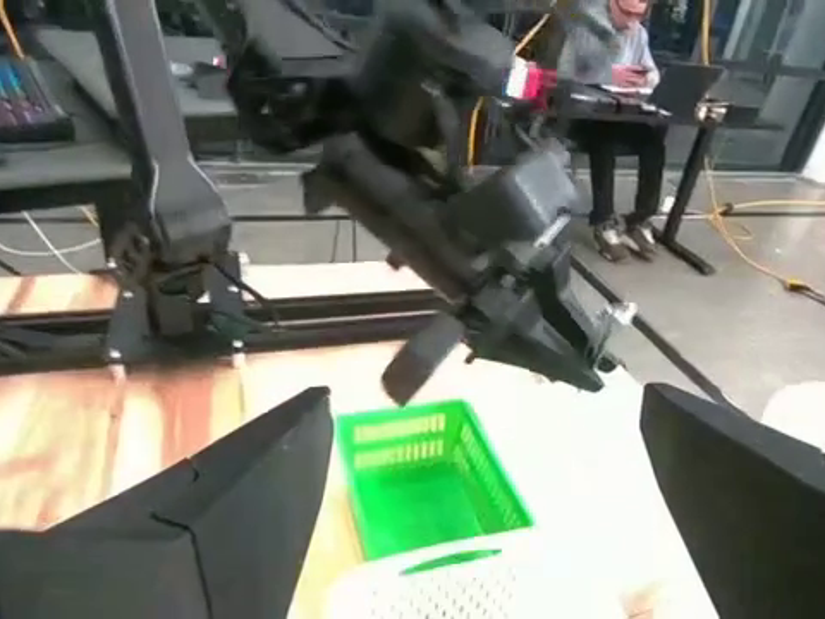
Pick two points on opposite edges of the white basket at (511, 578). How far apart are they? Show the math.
Actual size ~ 13.9 cm
Opposite edges: (348, 574), (595, 574)
Size in the image = 595 - 348 = 247 px
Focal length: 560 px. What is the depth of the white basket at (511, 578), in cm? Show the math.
Distance from the camera = focal length * actual size / size in the image = 560 * 13.9 / 247 = 31.5 cm
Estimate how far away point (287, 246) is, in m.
2.55
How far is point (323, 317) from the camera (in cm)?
62.7
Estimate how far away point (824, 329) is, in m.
2.60
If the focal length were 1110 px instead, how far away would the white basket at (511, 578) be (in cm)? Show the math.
Distance from the camera = focal length * actual size / size in the image = 1110 * 13.9 / 247 = 62.5 cm
